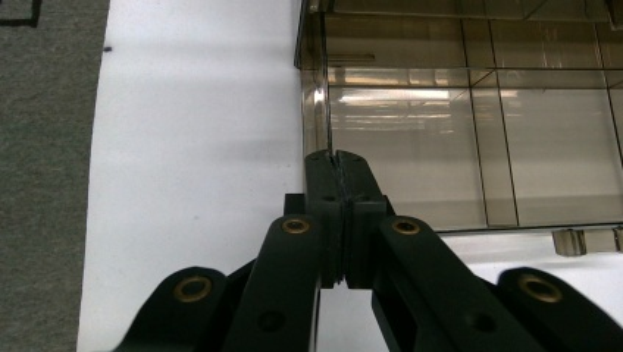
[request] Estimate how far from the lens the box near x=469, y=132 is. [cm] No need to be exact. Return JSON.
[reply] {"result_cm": 14}
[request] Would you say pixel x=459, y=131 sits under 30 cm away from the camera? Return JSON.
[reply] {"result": true}
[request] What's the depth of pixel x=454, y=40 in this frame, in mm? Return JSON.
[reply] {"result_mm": 145}
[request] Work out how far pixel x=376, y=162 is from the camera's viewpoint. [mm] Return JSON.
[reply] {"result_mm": 131}
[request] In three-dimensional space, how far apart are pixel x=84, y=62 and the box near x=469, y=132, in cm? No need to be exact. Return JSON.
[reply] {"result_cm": 84}
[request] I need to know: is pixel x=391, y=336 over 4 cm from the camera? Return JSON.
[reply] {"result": true}
